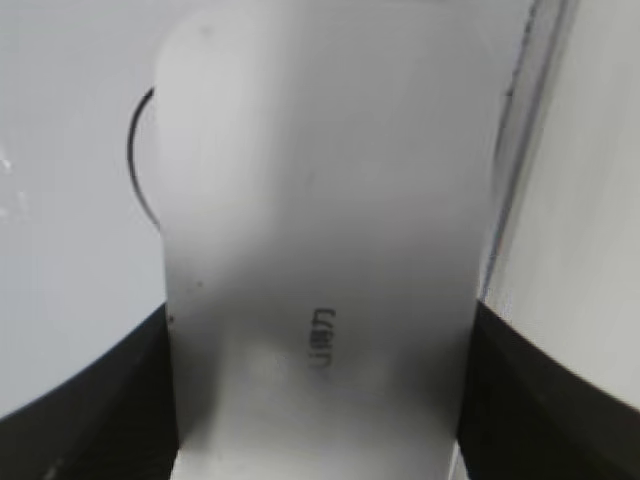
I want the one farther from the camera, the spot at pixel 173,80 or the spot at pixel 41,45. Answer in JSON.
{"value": "spot at pixel 41,45"}

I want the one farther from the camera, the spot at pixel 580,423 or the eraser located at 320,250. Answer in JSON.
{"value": "eraser located at 320,250"}

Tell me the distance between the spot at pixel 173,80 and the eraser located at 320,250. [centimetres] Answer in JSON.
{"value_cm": 4.0}

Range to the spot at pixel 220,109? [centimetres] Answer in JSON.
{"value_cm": 8.8}

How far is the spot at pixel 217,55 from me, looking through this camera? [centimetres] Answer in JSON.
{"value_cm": 8.6}

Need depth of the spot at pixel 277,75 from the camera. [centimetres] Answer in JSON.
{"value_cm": 8.7}

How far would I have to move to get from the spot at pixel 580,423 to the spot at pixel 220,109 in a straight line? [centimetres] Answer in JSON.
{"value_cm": 7.5}

